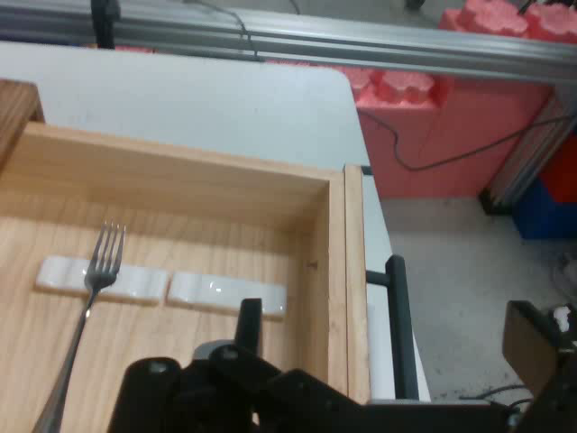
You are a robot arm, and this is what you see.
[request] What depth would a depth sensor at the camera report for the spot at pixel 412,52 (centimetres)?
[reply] 101.6
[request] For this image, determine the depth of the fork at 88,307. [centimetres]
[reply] 49.9
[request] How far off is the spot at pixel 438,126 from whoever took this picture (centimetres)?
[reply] 160.7
